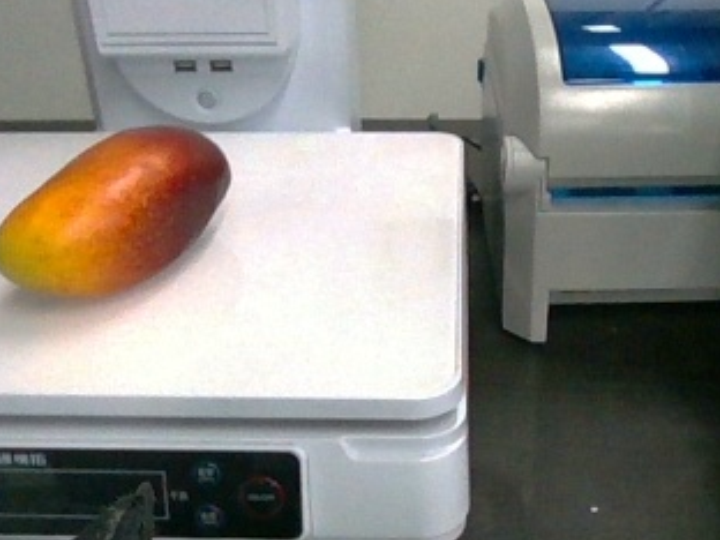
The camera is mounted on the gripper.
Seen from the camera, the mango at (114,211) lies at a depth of 15.5in.
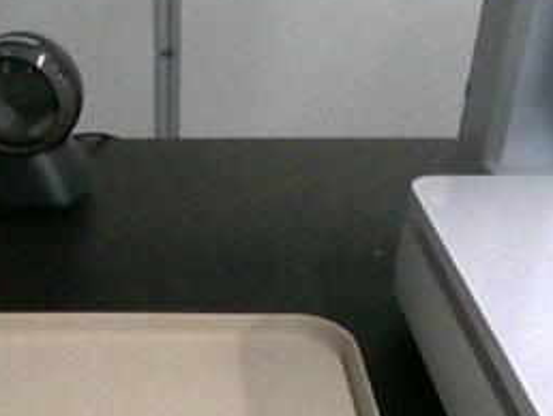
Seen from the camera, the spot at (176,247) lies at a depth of 25.0in.
